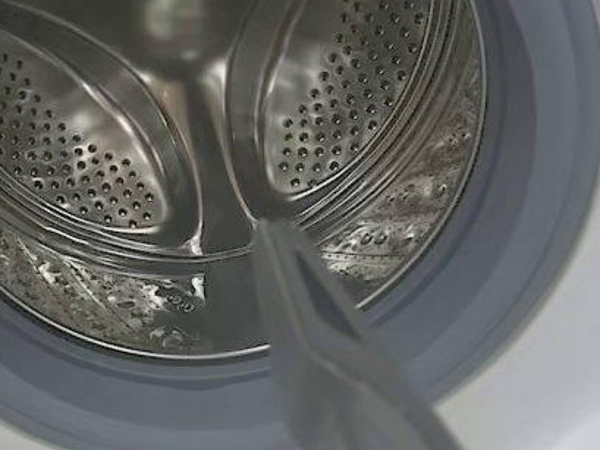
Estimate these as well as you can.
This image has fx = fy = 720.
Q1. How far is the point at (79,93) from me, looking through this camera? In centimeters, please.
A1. It's about 67.6 cm away.

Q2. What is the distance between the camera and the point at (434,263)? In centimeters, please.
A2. Approximately 42.1 cm.

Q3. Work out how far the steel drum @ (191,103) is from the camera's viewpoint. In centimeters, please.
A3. Around 69.9 cm.

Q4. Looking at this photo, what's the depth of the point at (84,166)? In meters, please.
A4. 0.718 m from the camera.

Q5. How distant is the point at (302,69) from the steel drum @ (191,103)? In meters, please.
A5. About 0.112 m apart.

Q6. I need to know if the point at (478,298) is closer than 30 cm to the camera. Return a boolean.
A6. false

